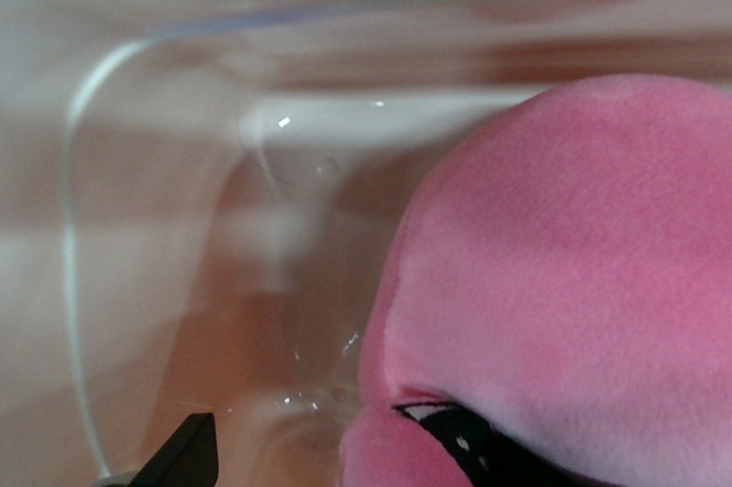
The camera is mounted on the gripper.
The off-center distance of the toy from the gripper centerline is 6cm right.
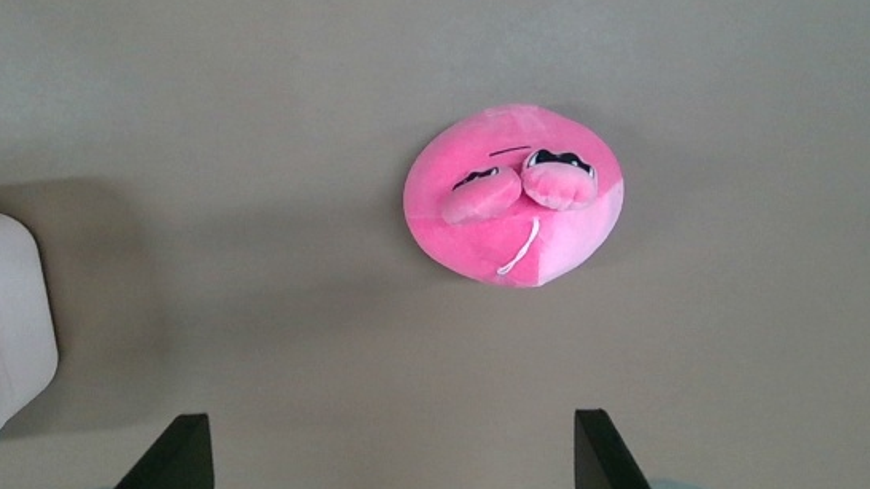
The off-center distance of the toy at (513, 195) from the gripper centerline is 7cm right.
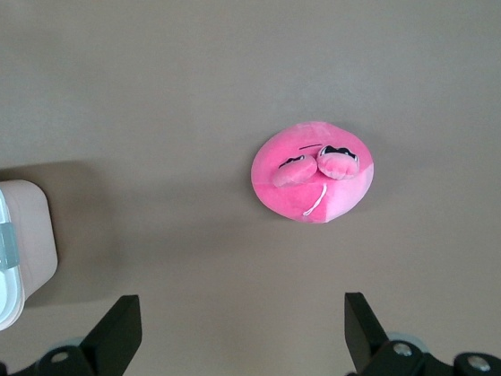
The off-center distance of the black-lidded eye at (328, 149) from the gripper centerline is 10cm right.
